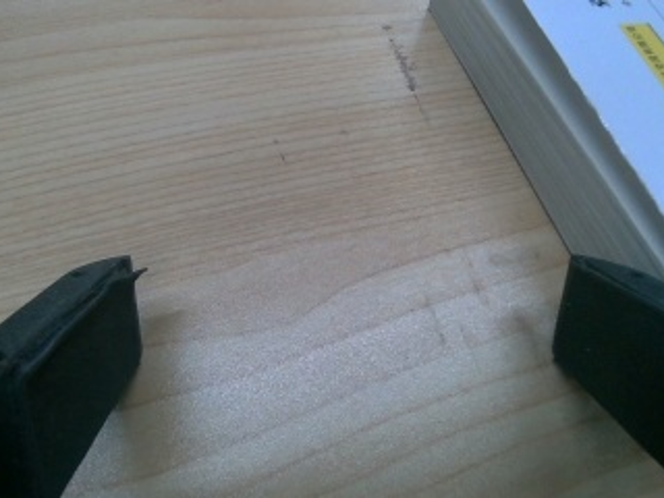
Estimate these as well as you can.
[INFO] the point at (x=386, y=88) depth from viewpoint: 14 centimeters
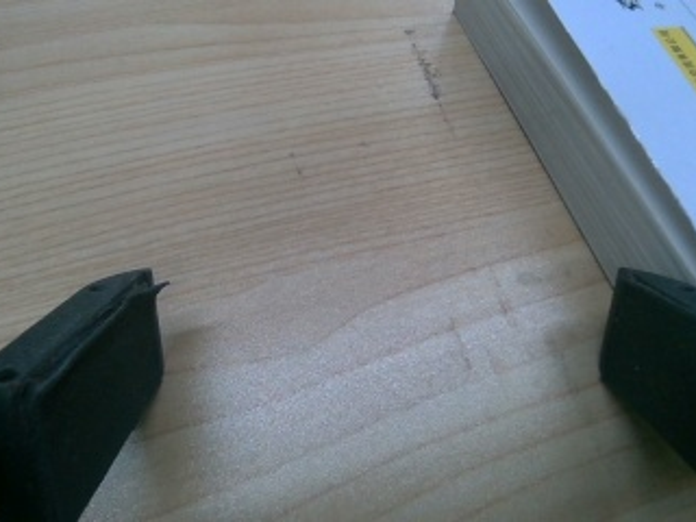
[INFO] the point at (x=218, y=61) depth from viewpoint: 14 centimeters
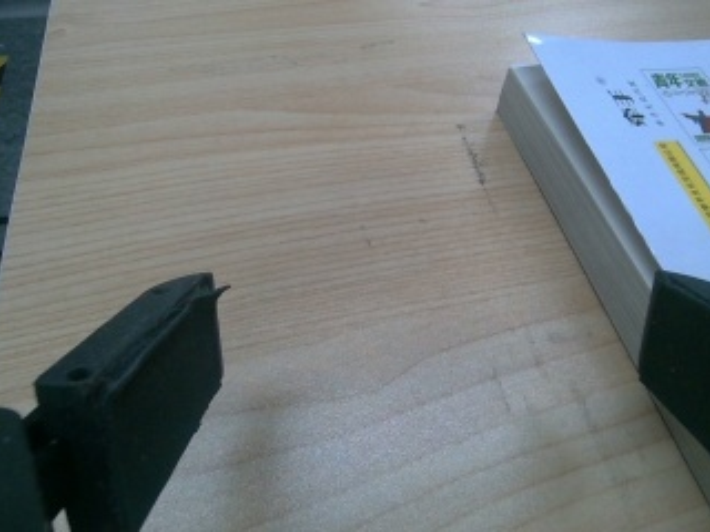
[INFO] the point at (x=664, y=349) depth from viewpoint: 9 centimeters
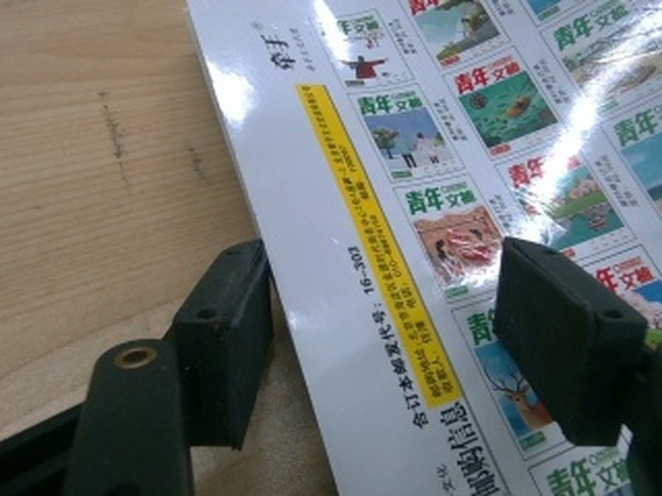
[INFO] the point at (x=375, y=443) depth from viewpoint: 8 centimeters
